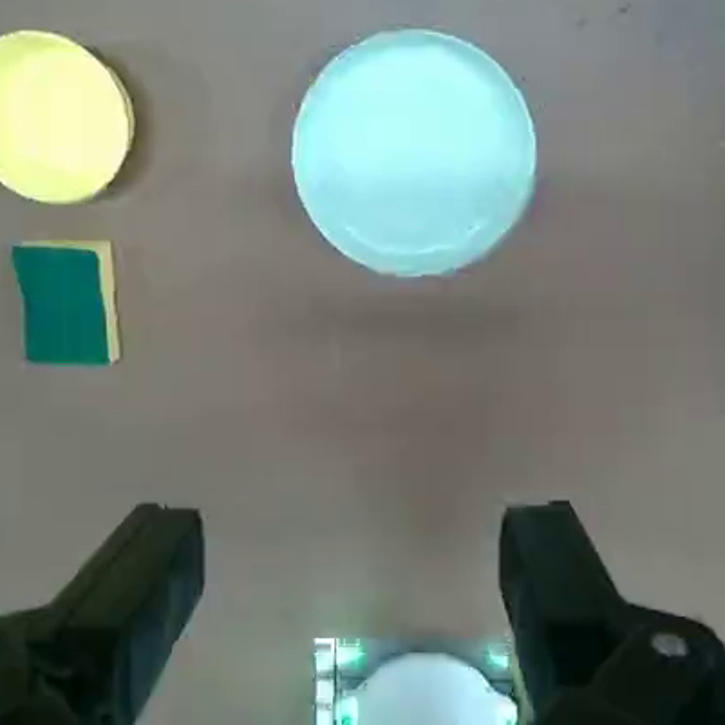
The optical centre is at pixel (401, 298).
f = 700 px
How is the sponge positioned relative to the camera? Give its x, y, z in mm, where the axes are x forward, y left, z up.

(577, 280, 17)

